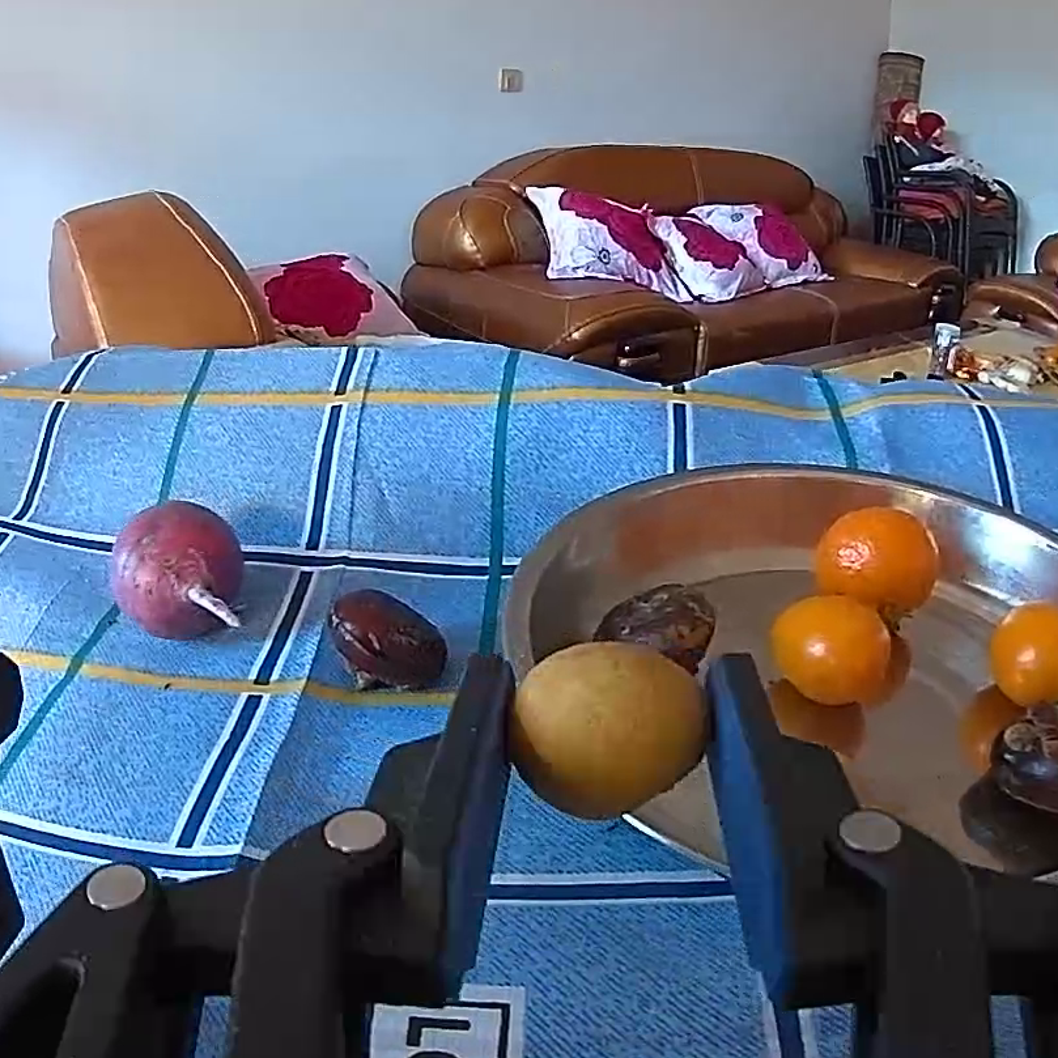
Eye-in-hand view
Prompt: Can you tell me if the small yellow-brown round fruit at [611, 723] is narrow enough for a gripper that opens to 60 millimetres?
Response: yes

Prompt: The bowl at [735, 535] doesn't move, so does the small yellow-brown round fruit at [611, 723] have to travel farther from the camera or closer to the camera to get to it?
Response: farther

